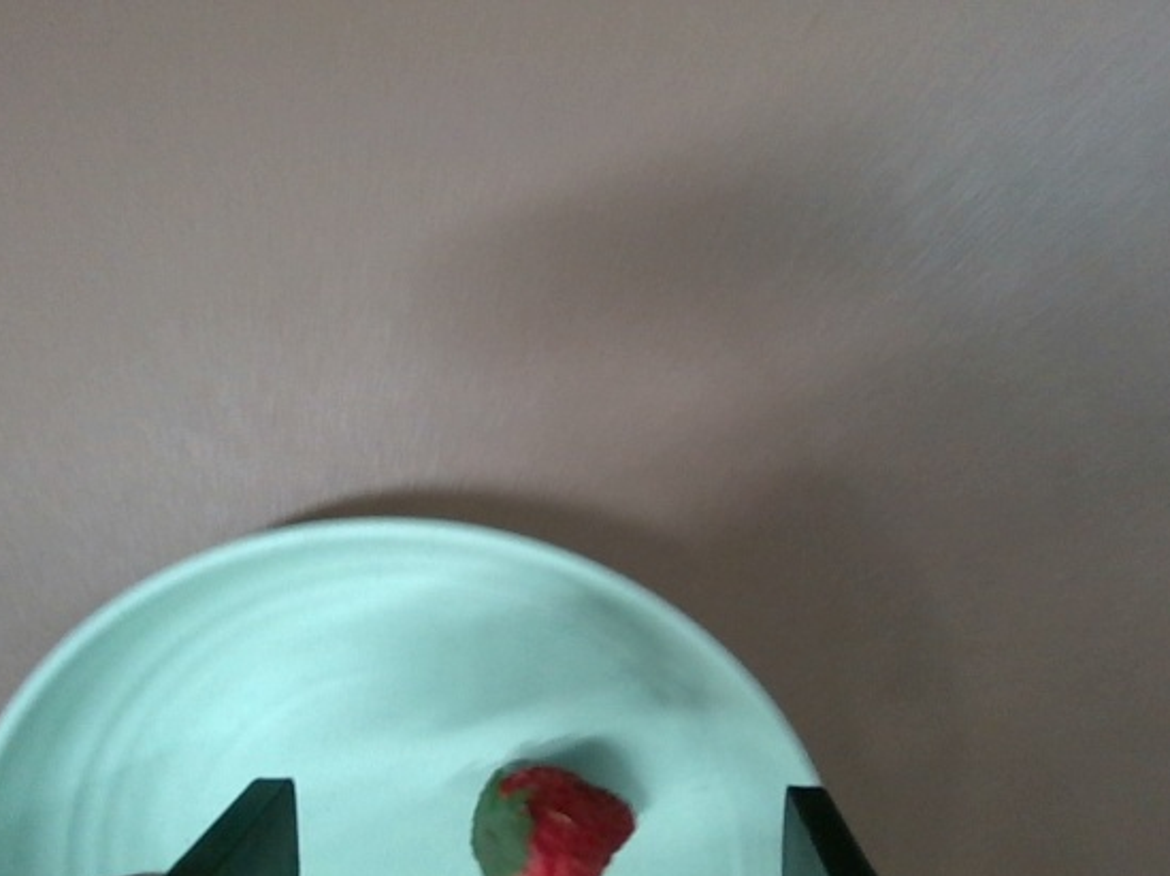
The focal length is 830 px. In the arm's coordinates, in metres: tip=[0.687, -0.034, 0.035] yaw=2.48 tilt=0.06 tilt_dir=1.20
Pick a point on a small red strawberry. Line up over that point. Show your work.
Small red strawberry: pixel (548, 836)
Spot straight below the gripper: (547, 787)
Gap right in the picture ≈ 0.001 m
Gap up in the picture ≈ -0.008 m
Picture right, in the arm's axes = (cos(yaw), sin(yaw)) = (cos(2.48), sin(2.48)) = (-0.789, 0.614)
Picture up, in the arm's axes = (-sin(yaw), cos(yaw)) = (-0.614, -0.789)
Move = gap right · picture right + gap up · picture up = 0.001 · (-0.789, 0.614) + (-0.008) · (-0.614, -0.789) = (0.004, 0.007) m
New position = tip + move = (0.687, -0.034) + (0.004, 0.007) = (0.691, -0.027) m
Length of the move = √(0.004² + 0.007²) = 0.008 m
Lined up already (within 0.02 m)? 0.008 < 0.02, so yes
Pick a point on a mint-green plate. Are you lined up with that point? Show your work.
Mint-green plate: pixel (371, 661)
Spot straight below the gripper: (547, 787)
Gap right in the picture ≈ -0.040 m
Gap up in the picture ≈ 0.026 m
Picture right, in the arm's axes = (cos(yaw), sin(yaw)) = (cos(2.48), sin(2.48)) = (-0.789, 0.614)
Picture up, in the arm's axes = (-sin(yaw), cos(yaw)) = (-0.614, -0.789)
Move = gap right · picture right + gap up · picture up = -0.040 · (-0.789, 0.614) + 0.026 · (-0.614, -0.789) = (0.016, -0.045) m
New position = tip + move = (0.687, -0.034) + (0.016, -0.045) = (0.703, -0.079) m
Length of the move = √(0.016² + (-0.045)²) = 0.048 m
Lined up (within 0.02 m)? 0.048 ≥ 0.02, so no
